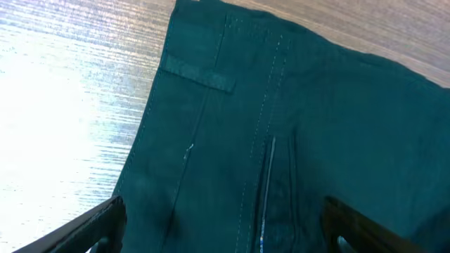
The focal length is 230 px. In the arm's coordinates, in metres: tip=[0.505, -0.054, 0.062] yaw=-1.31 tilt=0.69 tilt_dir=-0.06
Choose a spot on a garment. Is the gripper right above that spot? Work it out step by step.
Garment: at (286, 108)
Where the gripper would land: (198, 192)
Offset right in the image ≈ 0.073 m
Offset up in the image ≈ 0.068 m
Image right, in the arm's axes = (cos(yaw), sin(yaw)) = (cos(-1.31), sin(-1.31)) = (0.258, -0.966)
Image up, in the arm's axes = (-sin(yaw), cos(yaw)) = (0.966, 0.258)
Move = offset right × image right + offset up × image up = 0.073 × (0.258, -0.966) + 0.068 × (0.966, 0.258) = (0.085, -0.053) m
New position = tip + move = (0.505, -0.054) + (0.085, -0.053) = (0.590, -0.107) m
Distance to move = √(0.085² + (-0.053)²) = 0.100 m
Lined up (within 0.02 m)? 0.100 ≥ 0.02, so no
